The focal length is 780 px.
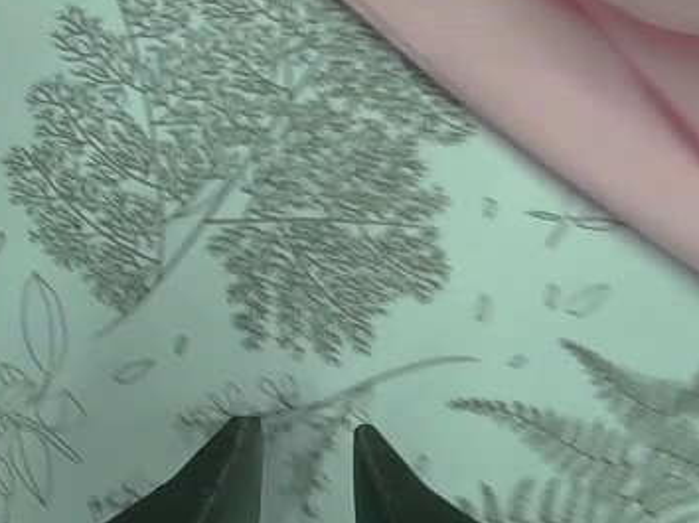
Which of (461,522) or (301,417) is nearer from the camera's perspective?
(461,522)

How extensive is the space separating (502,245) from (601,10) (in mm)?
48

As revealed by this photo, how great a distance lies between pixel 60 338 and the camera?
15.5cm

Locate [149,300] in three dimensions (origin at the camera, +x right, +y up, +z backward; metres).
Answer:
(-0.041, -0.008, -0.157)

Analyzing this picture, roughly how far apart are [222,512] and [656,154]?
0.402ft

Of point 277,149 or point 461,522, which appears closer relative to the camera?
point 461,522

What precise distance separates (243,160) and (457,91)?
0.147ft

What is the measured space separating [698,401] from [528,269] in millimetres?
53

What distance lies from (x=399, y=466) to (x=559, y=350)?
71 mm

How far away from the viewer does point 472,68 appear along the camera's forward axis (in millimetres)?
160

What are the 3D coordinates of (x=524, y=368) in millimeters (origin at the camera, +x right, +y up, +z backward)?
(38, -24, -171)

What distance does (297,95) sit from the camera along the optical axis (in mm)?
156

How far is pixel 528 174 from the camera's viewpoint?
0.17 meters

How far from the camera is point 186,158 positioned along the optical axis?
155mm

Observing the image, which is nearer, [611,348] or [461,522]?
[461,522]

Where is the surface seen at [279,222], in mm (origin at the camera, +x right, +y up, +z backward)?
(-14, 8, -159)

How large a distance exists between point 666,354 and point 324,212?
84mm

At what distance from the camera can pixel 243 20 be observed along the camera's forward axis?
15.3 cm

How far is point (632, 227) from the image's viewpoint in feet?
0.56

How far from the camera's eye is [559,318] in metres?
0.17

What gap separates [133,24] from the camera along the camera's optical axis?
150 millimetres
